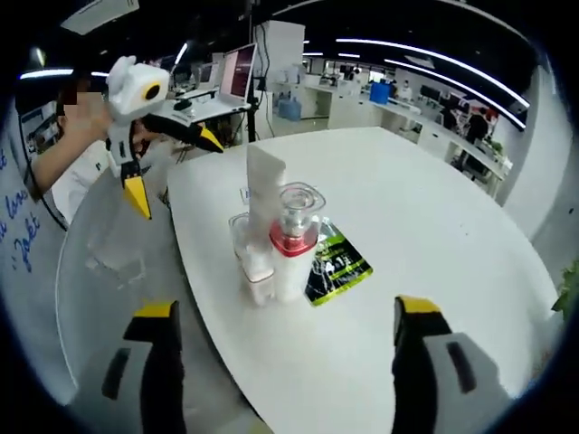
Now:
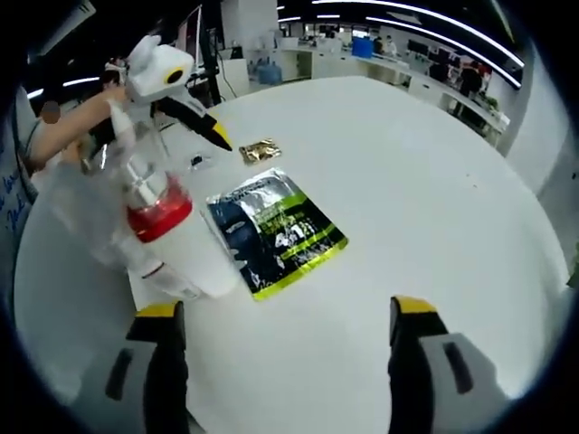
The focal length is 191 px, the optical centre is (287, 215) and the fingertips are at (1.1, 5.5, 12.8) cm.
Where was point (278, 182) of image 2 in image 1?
[323, 224]
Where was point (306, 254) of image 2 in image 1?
[345, 277]
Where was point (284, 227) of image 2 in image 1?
[330, 257]
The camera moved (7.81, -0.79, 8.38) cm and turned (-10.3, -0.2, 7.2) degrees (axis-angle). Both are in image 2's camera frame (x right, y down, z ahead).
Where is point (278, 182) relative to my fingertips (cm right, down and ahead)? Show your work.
Match in image 1: (323, 224)
Lens distortion: small
With the camera's turn undone = (323, 224) rotated by (10.3, 0.2, -7.2) degrees = (323, 185)
Disparity in x = 323 - 278 = 45 px
Pixels from centre = 323 - 287 = 36 px
Depth = (focal length · move right - pixels from centre · move ahead) / disparity = (191 · 7.81 - 36 · 8.38) / 45 = (1491.71 - 301.68) / 45 = 1190.03 / 45 = 26.4 cm
Right of the camera = (x - centre x) · depth / focal length = (278 - 287) · 26.4 / 191 = -1.2 cm
Down from the camera = (y - centre y) · depth / focal length = (182 - 215) · 26.4 / 191 = -4.6 cm
Offset = (right, down, depth) - fingertips = (-1.2, -4.6, 26.4) - (1.1, 5.5, 12.8) = (-2.3, -10.1, 13.6) cm
Between the fingers? no
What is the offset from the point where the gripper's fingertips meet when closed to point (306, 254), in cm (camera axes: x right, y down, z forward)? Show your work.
Match in image 1: (345, 277)
Lens distortion: too large to triangulate
Depth ≈ 19.6 cm
Right of the camera = (x - centre x) · depth / focal length = (306 - 287) · 19.6 / 191 = 1.9 cm
Down from the camera = (y - centre y) · depth / focal length = (254 - 215) · 19.6 / 191 = 4.0 cm
Offset = (right, down, depth) - fingertips = (1.9, 4.0, 19.6) - (1.1, 5.5, 12.8) = (0.8, -1.5, 6.8) cm
Between the fingers? no
